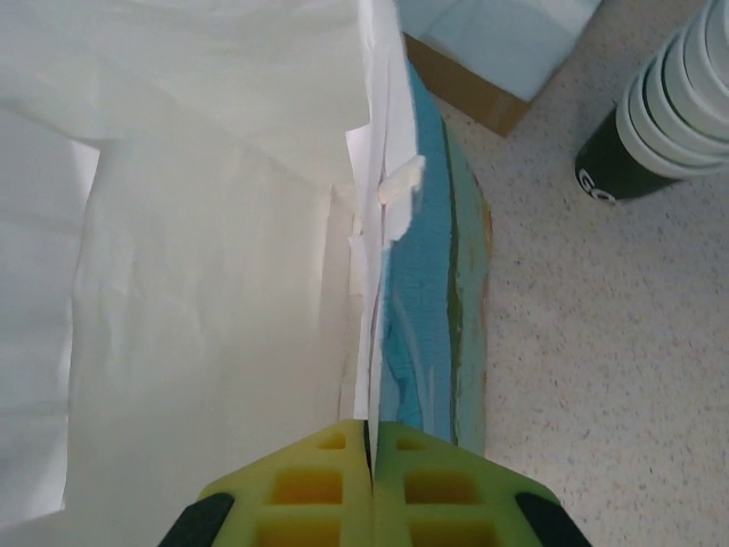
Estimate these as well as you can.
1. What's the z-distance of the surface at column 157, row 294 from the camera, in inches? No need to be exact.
Somewhere near 13 inches.
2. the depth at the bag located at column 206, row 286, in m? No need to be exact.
Depth: 0.32 metres.
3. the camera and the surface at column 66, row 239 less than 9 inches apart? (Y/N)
N
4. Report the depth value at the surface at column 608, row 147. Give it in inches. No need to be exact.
Estimated at 13 inches.
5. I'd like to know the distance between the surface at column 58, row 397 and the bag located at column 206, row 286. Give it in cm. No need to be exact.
Somewhere around 12 centimetres.
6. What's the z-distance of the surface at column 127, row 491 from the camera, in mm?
Around 301 millimetres.
